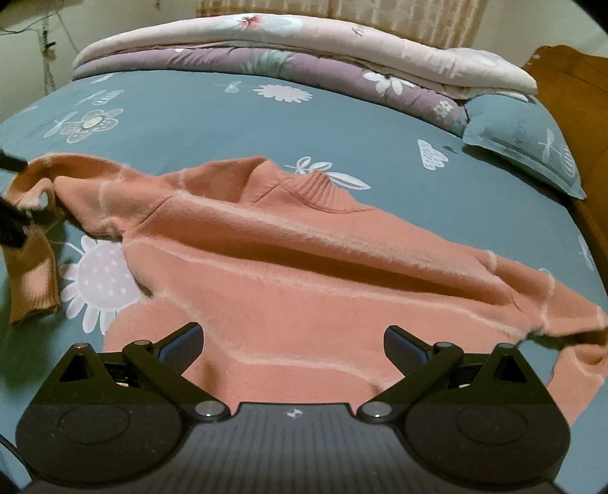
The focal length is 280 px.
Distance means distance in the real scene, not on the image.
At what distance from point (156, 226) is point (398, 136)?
0.525 meters

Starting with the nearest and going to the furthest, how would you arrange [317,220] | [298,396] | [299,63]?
[298,396], [317,220], [299,63]

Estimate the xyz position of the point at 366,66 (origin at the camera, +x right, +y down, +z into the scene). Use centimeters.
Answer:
(20.4, -57.1, 66.5)

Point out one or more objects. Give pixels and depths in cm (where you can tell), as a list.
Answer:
- blue flowered bedsheet (212, 122): 47.7 cm
- pillow (532, 144)
- orange knitted sweater (304, 266): 27.3 cm

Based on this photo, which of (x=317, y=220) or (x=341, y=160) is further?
(x=341, y=160)

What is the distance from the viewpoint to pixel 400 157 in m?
0.480

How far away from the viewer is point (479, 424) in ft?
0.142

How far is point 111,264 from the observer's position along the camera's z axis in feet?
0.821

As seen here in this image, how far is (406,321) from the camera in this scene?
24.7 centimetres

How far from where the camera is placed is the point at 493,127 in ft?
1.716

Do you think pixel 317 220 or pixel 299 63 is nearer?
pixel 317 220

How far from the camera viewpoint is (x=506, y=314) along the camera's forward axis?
260 millimetres

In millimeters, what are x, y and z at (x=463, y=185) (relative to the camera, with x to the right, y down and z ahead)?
(318, -145, 458)

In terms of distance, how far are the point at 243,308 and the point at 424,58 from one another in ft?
2.640

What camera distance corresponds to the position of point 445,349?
0.083 m

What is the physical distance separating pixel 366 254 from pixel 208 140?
33.6 cm

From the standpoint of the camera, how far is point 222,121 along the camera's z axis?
19.04 inches

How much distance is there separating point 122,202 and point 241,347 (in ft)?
0.644
